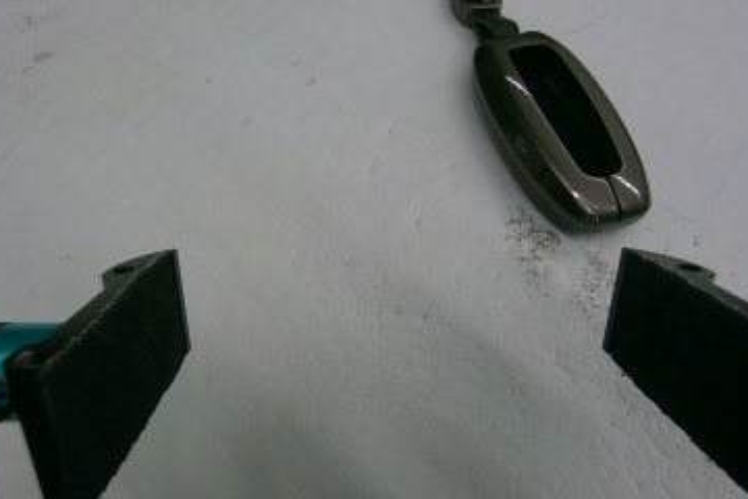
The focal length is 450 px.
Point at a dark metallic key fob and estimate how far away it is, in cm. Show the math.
Location: (562, 138)
Endpoints: (495, 134), (598, 83)
Size in pixels = √((598 − 495)² + (134 − 83)²) = 115 px
Physical size ≈ 3.9 cm
Depth = focal length × physical size ÷ size in pixels = 450 × 3.9 ÷ 115 = 15.3 cm
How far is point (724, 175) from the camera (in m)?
0.153
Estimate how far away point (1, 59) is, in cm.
20.5
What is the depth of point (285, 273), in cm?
14.3
